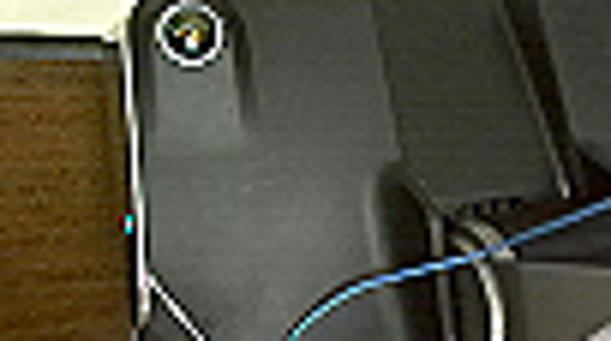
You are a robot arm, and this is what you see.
Along the camera's viewing axis, the spot at pixel (524, 50) is fifty-seven centimetres out.
Along the camera's viewing axis, the spot at pixel (380, 326) is forty-three centimetres out.
The spot at pixel (476, 2) has a depth from the camera of fifty-nine centimetres.
The depth of the spot at pixel (140, 188) is forty-three centimetres.
Measured from the camera, the spot at pixel (386, 338) is forty-three centimetres away.
A straight line from the spot at pixel (524, 50) to the spot at pixel (218, 122) would be thirty-four centimetres long.
The distance between the lens and the spot at pixel (260, 44) is forty-seven centimetres.
